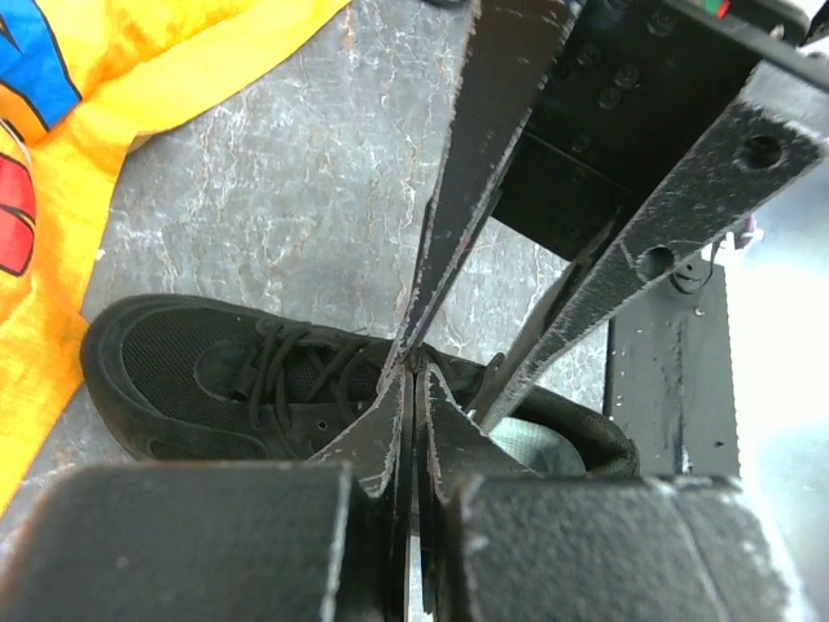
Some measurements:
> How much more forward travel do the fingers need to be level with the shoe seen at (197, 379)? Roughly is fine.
Roughly 4 cm.
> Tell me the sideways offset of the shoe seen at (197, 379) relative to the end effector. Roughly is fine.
10 cm to the left.
